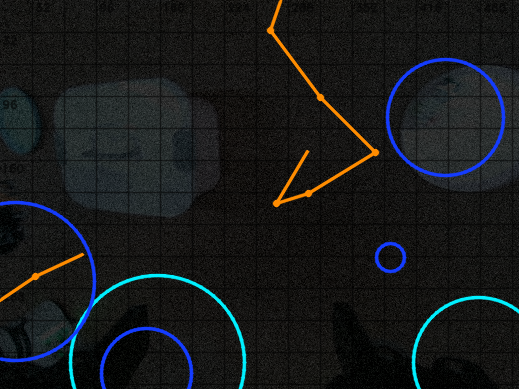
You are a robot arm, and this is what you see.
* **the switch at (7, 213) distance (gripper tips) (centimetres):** 29.7
